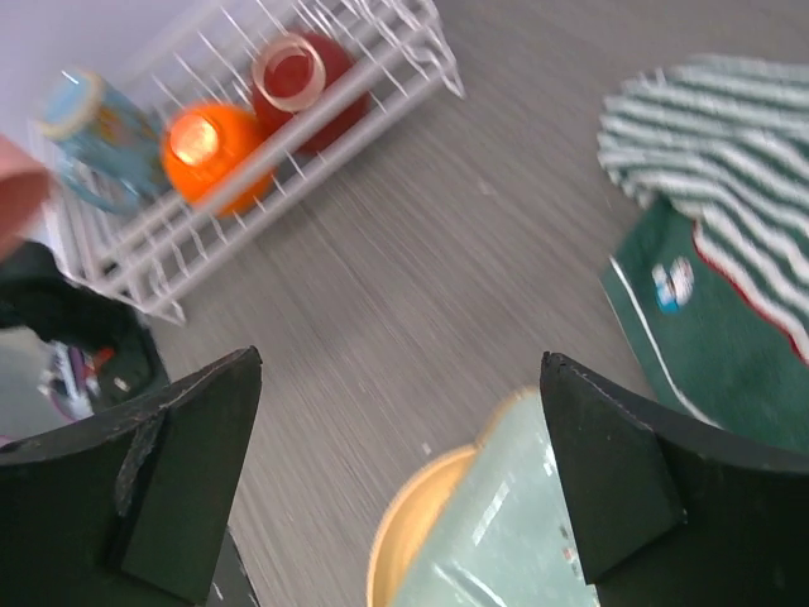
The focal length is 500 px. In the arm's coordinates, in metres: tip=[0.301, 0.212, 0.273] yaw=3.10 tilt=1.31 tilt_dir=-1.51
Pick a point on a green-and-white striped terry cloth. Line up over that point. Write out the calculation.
Green-and-white striped terry cloth: pixel (703, 139)
Going straight down, the gripper lands at: (512, 451)
Offset right in the picture ≈ 0.153 m
Offset up in the picture ≈ 0.202 m
Picture right, in the arm's axes = (cos(yaw), sin(yaw)) = (cos(3.10), sin(3.10)) = (-0.999, 0.042)
Picture up, in the arm's axes = (-sin(yaw), cos(yaw)) = (-0.042, -0.999)
Move = offset right * picture right + offset up * picture up = 0.153 * (-0.999, 0.042) + 0.202 * (-0.042, -0.999) = (-0.161, -0.195) m
New position = tip + move = (0.301, 0.212) + (-0.161, -0.195) = (0.140, 0.017) m
Distance to move = sqrt((-0.161)^2 + (-0.195)^2) = 0.253 m
Lined up to begin with (within 0.02 m)? 0.253 >= 0.02, so no
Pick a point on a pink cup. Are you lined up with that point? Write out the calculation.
Pink cup: pixel (27, 201)
Going straight down, the gripper lands at: (512, 451)
Offset right in the picture ≈ -0.191 m
Offset up in the picture ≈ 0.096 m
Picture right, in the arm's axes = (cos(yaw), sin(yaw)) = (cos(3.10), sin(3.10)) = (-0.999, 0.042)
Picture up, in the arm's axes = (-sin(yaw), cos(yaw)) = (-0.042, -0.999)
Move = offset right * picture right + offset up * picture up = -0.191 * (-0.999, 0.042) + 0.096 * (-0.042, -0.999) = (0.187, -0.104) m
New position = tip + move = (0.301, 0.212) + (0.187, -0.104) = (0.488, 0.108) m
Distance to move = sqrt(0.187^2 + (-0.104)^2) = 0.214 m
Lined up (within 0.02 m)? 0.214 >= 0.02, so no
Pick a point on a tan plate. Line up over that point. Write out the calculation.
Tan plate: pixel (408, 519)
Going straight down, the gripper lands at: (512, 451)
Offset right in the picture ≈ -0.084 m
Offset up in the picture ≈ -0.043 m
Picture right, in the arm's axes = (cos(yaw), sin(yaw)) = (cos(3.10), sin(3.10)) = (-0.999, 0.042)
Picture up, in the arm's axes = (-sin(yaw), cos(yaw)) = (-0.042, -0.999)
Move = offset right * picture right + offset up * picture up = -0.084 * (-0.999, 0.042) + (-0.043) * (-0.042, -0.999) = (0.086, 0.039) m
New position = tip + move = (0.301, 0.212) + (0.086, 0.039) = (0.387, 0.251) m
Distance to move = sqrt(0.086^2 + 0.039^2) = 0.094 m
Lined up to begin with (within 0.02 m)? 0.094 >= 0.02, so no
